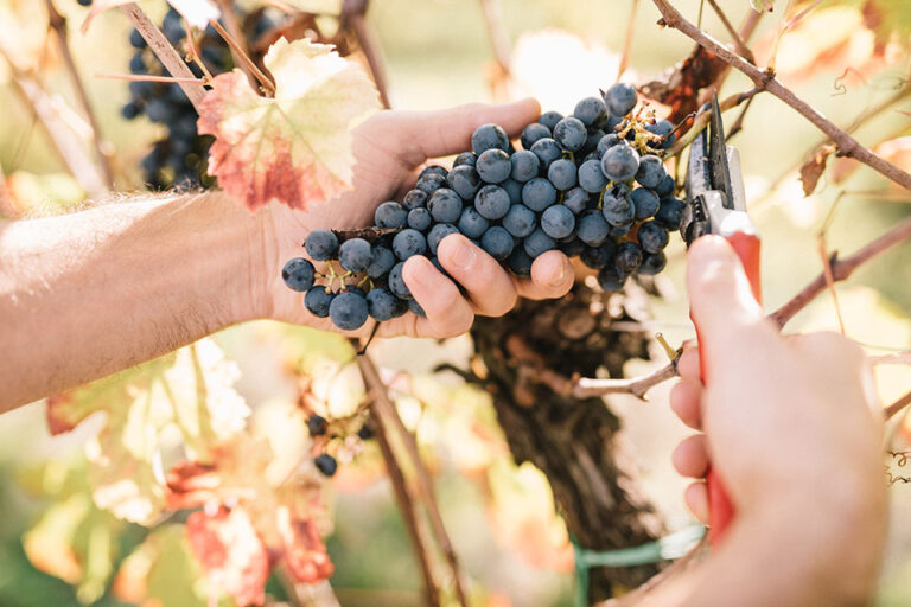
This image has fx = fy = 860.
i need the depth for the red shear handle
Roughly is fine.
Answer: 13 inches
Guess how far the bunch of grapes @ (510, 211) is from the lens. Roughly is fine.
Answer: 15 inches
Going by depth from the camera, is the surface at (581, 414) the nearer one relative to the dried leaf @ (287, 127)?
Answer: No
